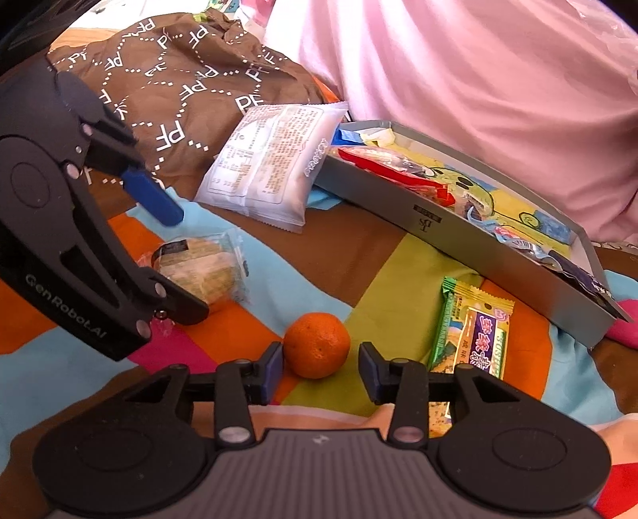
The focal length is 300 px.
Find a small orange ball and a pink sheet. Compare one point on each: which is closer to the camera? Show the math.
Small orange ball: at (318, 339), depth ≈ 13.6 cm
Pink sheet: at (510, 82), depth ≈ 31.7 cm
Compare the depths: 13.6 < 31.7
Closer to the camera: small orange ball
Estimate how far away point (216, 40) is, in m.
0.253
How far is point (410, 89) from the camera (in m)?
0.382
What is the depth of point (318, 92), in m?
0.360
